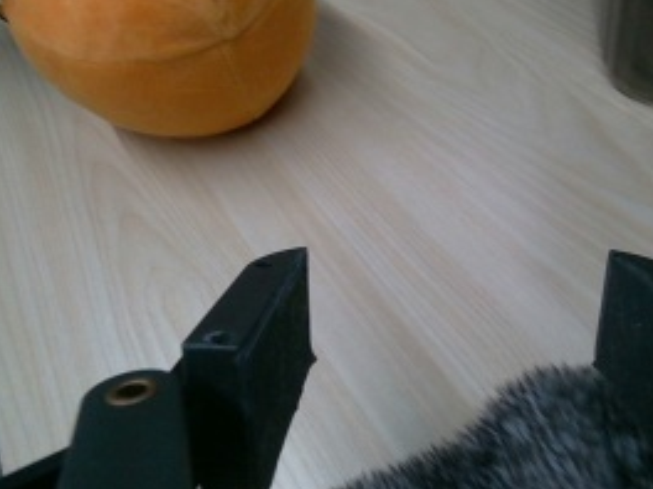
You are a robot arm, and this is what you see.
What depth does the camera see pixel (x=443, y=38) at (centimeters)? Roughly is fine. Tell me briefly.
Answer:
The range from the camera to pixel (x=443, y=38) is 27 cm.
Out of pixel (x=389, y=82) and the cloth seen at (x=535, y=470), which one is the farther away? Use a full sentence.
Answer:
Seen from the camera, of pixel (x=389, y=82) and the cloth seen at (x=535, y=470) the further one is pixel (x=389, y=82).
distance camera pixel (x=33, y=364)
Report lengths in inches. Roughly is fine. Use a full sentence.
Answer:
From where the picture was taken, pixel (x=33, y=364) is about 8 in away.
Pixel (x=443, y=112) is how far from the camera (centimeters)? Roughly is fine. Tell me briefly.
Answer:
The camera is separated from pixel (x=443, y=112) by 24 cm.
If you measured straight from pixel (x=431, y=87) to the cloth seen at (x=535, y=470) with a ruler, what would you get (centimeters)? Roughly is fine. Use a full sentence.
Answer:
Going straight from pixel (x=431, y=87) to the cloth seen at (x=535, y=470) covers 18 cm.
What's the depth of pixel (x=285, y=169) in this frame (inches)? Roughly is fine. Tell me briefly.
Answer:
The z-distance from the camera to pixel (x=285, y=169) is 10 in.
